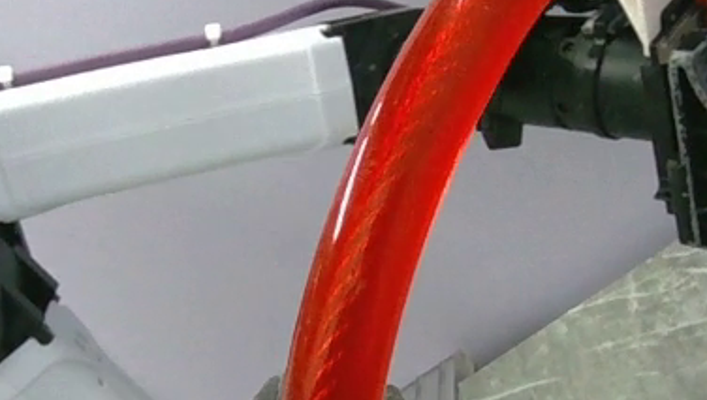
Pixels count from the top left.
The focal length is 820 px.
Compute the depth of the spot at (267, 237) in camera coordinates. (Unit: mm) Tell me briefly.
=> It's 689 mm away.
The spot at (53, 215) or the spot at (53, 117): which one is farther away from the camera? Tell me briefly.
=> That would be the spot at (53, 215).
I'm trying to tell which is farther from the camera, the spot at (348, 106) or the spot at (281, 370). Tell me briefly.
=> I think the spot at (281, 370).
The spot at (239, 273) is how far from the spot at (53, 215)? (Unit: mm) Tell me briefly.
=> They're about 168 mm apart.
